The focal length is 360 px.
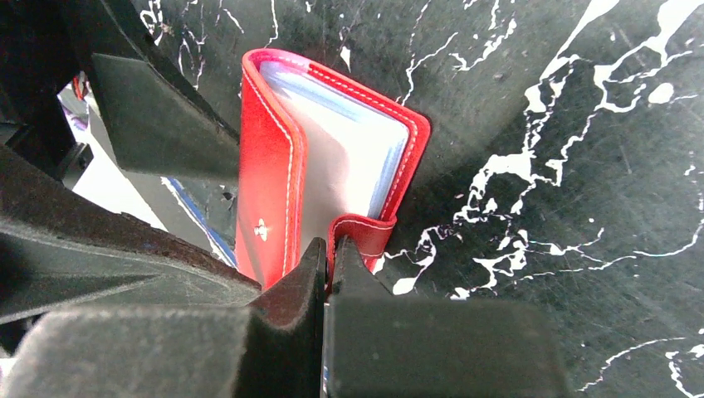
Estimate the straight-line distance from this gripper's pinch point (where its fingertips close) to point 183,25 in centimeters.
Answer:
14.8

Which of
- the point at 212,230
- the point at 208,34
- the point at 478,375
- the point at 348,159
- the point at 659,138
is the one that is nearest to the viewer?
the point at 478,375

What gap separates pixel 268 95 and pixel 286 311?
68mm

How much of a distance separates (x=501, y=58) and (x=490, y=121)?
0.019m

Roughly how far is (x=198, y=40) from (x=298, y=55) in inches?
2.92

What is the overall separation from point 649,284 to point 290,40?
154 mm

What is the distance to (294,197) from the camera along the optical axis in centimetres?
10.8

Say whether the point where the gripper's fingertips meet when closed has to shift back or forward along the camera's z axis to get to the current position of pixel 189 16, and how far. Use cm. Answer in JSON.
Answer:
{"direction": "forward", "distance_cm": 3.8}

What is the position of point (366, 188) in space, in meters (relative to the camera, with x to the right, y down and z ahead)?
(0.005, -0.005, 0.141)

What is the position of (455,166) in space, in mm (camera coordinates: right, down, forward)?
(36, -13, 127)

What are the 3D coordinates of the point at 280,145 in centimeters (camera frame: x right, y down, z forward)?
(-2.2, -1.7, 10.7)

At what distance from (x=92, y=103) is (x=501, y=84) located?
1.110 feet

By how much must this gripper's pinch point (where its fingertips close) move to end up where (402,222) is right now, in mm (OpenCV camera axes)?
(28, -9, 0)

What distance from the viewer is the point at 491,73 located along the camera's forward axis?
0.358 ft

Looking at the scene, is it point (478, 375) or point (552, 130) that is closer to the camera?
point (478, 375)

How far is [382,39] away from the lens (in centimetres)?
12.7

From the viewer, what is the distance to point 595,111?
3.81 inches

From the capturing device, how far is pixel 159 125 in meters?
0.157

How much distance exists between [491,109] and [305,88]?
68mm

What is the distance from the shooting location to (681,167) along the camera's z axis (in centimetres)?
9.0

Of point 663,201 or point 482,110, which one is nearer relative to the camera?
point 663,201

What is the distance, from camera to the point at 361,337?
0.032 meters

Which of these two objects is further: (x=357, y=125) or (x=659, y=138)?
(x=357, y=125)

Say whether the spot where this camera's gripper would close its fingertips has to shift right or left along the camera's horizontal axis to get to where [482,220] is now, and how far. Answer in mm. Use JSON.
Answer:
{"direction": "right", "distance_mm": 54}

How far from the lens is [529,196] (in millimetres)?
115

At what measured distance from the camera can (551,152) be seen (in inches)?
4.20

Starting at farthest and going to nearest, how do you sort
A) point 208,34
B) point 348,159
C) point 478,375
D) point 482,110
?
point 208,34 → point 348,159 → point 482,110 → point 478,375
